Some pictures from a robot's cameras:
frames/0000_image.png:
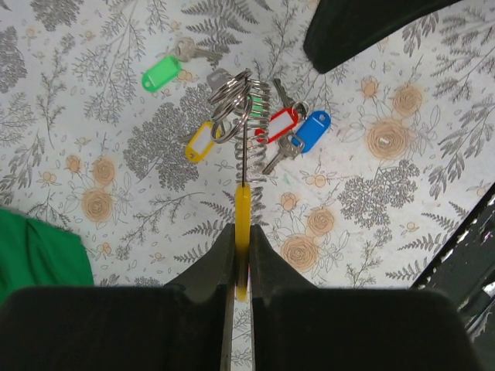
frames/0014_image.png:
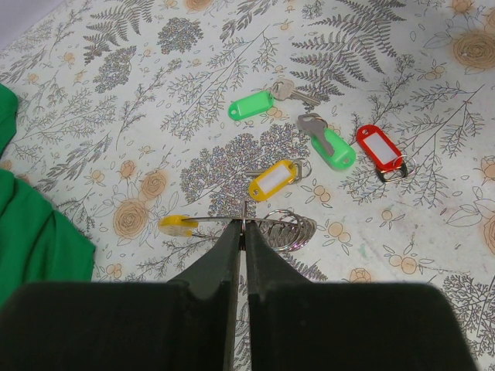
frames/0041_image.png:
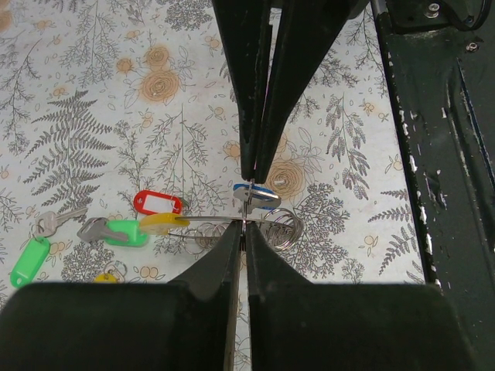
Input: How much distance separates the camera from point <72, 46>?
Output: 0.361 m
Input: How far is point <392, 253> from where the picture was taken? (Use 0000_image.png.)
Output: 0.308 m
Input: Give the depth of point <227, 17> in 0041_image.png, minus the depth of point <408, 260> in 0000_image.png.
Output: -0.219 m
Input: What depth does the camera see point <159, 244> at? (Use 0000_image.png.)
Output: 0.341 m
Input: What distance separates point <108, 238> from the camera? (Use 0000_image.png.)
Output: 0.349 m
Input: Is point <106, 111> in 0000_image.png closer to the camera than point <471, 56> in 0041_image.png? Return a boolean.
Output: False
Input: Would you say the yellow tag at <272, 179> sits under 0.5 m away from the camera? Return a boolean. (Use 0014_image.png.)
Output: True
